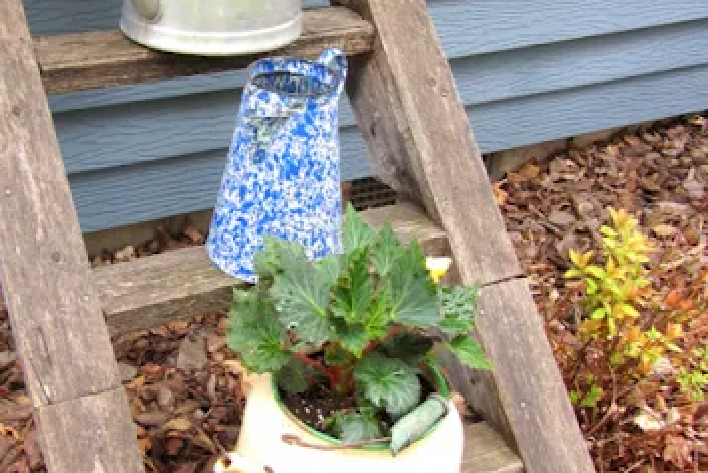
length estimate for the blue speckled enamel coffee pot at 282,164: 0.26 metres
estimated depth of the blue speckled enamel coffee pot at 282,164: 1.50 metres
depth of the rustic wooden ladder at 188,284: 1.48 metres
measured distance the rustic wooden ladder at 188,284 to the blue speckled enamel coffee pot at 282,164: 0.16 metres
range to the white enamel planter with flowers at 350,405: 1.42 metres
